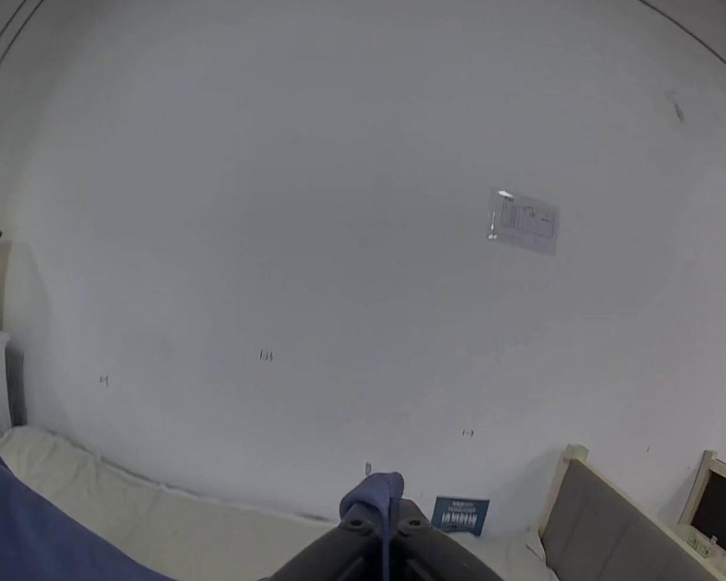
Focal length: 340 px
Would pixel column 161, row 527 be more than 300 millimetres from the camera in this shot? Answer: Yes
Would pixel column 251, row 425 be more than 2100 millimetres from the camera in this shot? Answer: No
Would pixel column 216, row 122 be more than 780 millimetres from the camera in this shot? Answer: Yes
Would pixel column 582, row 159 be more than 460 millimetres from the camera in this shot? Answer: Yes
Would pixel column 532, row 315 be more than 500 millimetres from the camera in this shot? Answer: Yes
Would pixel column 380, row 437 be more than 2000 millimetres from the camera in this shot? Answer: No
